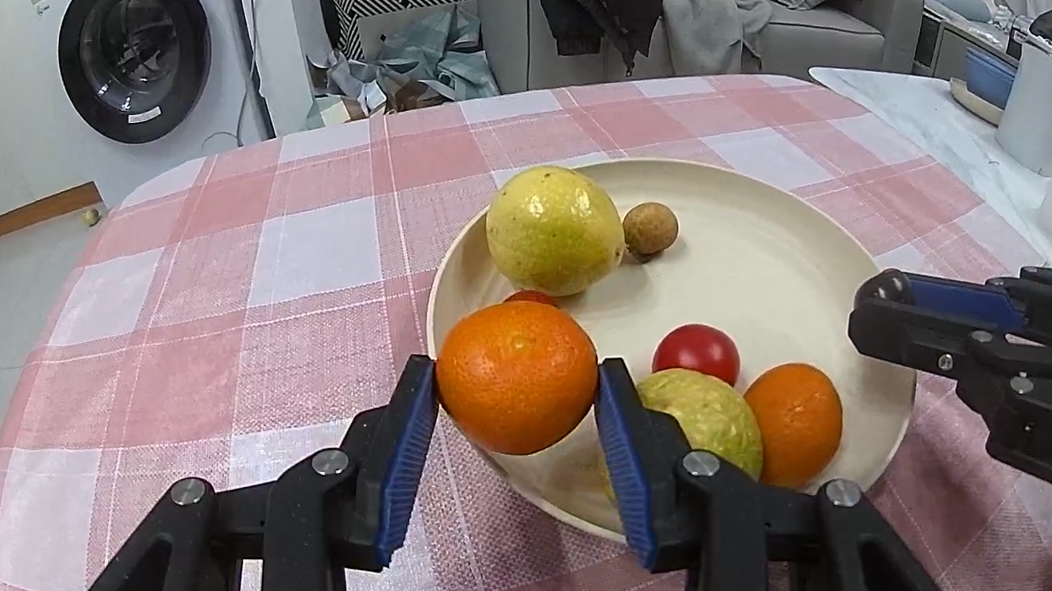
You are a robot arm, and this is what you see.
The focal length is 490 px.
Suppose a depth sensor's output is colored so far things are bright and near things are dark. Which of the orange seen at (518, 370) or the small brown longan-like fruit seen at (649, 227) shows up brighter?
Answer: the small brown longan-like fruit
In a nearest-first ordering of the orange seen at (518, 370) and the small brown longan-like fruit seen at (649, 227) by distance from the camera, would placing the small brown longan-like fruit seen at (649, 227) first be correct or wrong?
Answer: wrong
